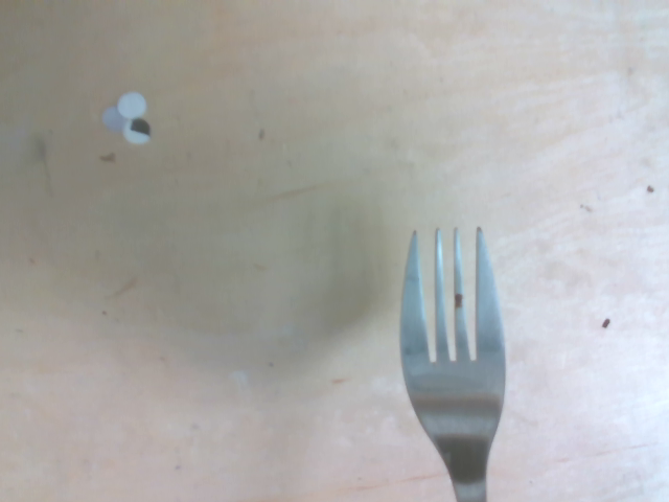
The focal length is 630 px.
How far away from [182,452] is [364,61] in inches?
5.53

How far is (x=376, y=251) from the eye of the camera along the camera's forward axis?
0.206 metres

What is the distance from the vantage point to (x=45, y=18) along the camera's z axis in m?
0.199

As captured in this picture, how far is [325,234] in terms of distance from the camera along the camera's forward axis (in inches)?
8.10

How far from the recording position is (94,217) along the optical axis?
0.205 metres

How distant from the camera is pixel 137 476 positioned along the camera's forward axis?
21.2 centimetres

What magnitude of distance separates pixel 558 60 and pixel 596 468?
0.134 m

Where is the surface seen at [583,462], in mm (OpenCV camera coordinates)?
(82, 72, 212)

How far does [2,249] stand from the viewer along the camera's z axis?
0.675 feet

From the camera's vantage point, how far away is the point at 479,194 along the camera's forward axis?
0.670 feet

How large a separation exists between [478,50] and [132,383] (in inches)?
6.08

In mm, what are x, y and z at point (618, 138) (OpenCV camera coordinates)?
(89, -34, 202)

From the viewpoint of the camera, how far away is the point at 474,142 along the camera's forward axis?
203 millimetres

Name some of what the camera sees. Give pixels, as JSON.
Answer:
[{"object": "fork", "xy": [454, 387]}]

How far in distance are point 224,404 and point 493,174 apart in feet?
0.380
